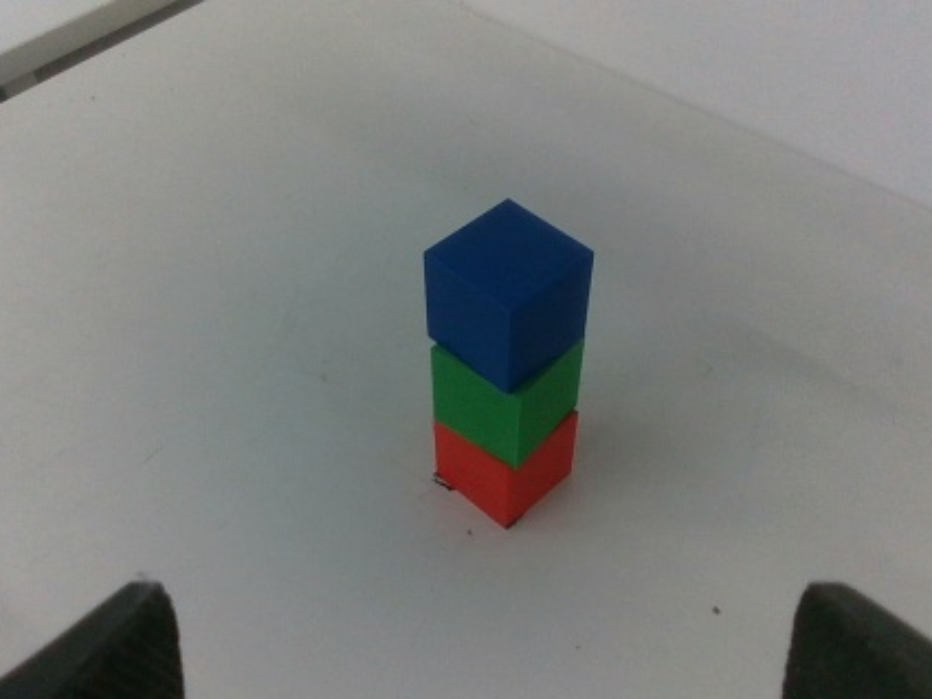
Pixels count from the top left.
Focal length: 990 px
Q1. From the jaws, how far left or right is the green cube at (500,418)? I need it in inches. Roughly is fine. Answer in a sentence.
A1. With respect to the gripper tips, the lateral displacement of the green cube at (500,418) is 1 in right.

Q2. Fingertips: closer than 20 in to the blue cube at (508,267)? Write 1 for yes and 0 for no.
A2. 1

Q3. Compute the depth of the green cube at (500,418) in camera coordinates. I need it in inches. Roughly is fine. Answer in a sentence.
A3. The estimated depth of the green cube at (500,418) from the camera is 17 in.

